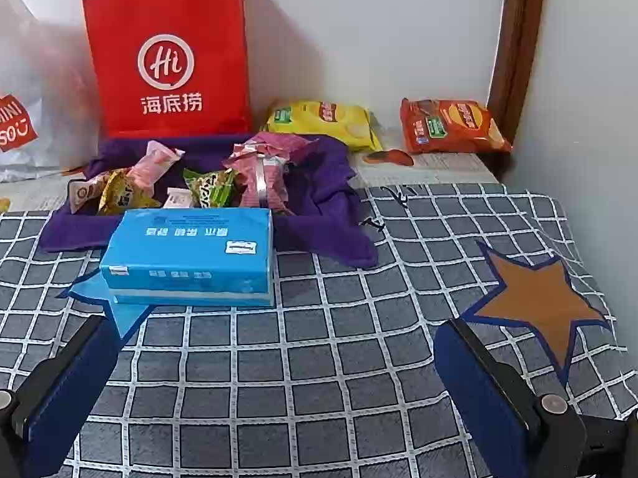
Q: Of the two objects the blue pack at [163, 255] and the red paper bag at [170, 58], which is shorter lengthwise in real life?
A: The blue pack
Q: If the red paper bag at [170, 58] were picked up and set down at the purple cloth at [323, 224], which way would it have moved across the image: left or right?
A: Right
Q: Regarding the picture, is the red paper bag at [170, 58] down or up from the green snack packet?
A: Up
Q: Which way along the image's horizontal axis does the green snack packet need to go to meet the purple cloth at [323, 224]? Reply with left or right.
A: Right
